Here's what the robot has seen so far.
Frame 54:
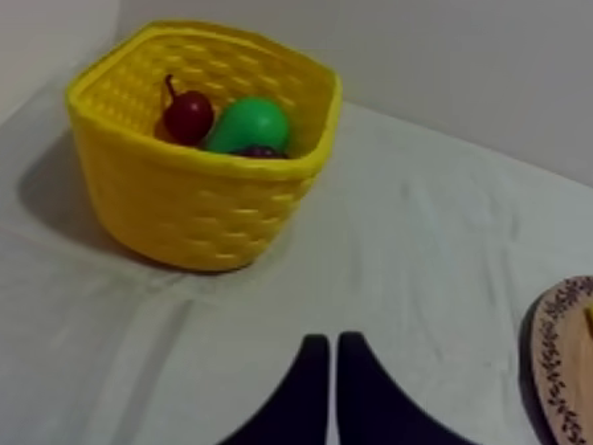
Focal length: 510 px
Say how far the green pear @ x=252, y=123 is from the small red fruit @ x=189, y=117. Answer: Roughly 6.4cm
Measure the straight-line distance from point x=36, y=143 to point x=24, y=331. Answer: Roughly 22.3cm
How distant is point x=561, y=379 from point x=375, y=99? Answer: Roughly 42.5cm
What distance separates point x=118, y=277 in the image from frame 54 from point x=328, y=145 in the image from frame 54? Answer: Roughly 17.0cm
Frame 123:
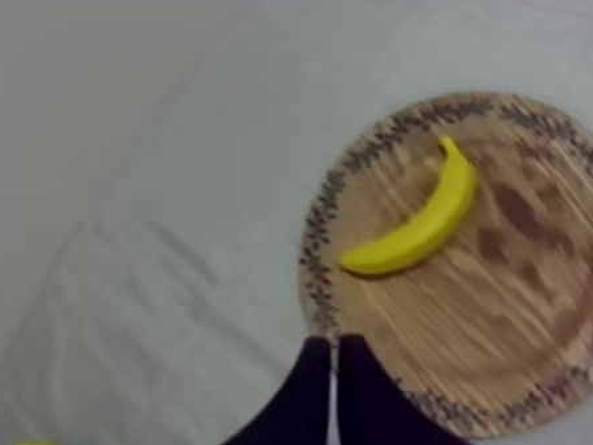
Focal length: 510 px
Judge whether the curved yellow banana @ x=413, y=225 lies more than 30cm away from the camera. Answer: Yes
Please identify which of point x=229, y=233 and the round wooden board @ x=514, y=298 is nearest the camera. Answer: The round wooden board @ x=514, y=298
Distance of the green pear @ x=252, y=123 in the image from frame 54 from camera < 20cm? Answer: No
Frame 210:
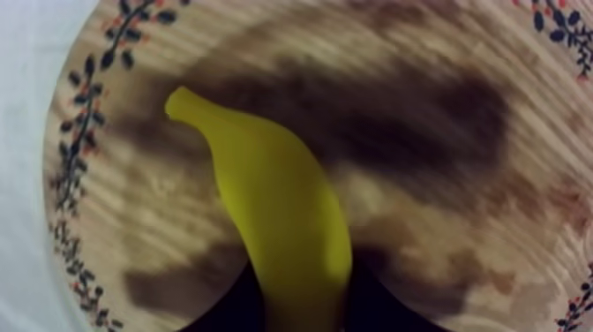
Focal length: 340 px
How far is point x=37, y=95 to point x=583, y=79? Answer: Roughly 29.1cm
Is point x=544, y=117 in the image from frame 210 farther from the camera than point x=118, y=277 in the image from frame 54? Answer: No
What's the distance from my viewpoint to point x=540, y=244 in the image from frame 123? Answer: Roughly 42.9cm
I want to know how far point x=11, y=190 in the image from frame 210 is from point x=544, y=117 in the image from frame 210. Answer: Roughly 32.8cm
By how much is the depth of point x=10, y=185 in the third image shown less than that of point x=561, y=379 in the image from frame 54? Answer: 15.7cm
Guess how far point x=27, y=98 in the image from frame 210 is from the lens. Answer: Roughly 15.5cm
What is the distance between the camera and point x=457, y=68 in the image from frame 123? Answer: Roughly 52.1cm
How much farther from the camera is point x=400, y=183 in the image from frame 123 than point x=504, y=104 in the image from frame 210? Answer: 36.6cm
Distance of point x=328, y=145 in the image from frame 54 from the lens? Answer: Roughly 32.5cm
